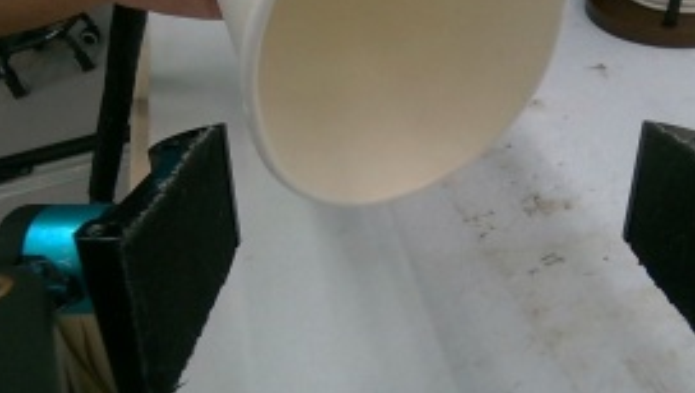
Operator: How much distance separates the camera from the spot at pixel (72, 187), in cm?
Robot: approximately 139.6 centimeters
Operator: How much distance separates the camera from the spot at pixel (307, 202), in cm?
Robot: approximately 27.0 centimeters
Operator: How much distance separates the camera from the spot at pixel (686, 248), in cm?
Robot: approximately 8.9 centimeters
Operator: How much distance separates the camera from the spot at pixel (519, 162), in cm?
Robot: approximately 26.3 centimeters
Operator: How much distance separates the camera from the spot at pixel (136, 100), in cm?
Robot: approximately 37.3 centimeters
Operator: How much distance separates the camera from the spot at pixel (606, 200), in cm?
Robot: approximately 23.5 centimeters
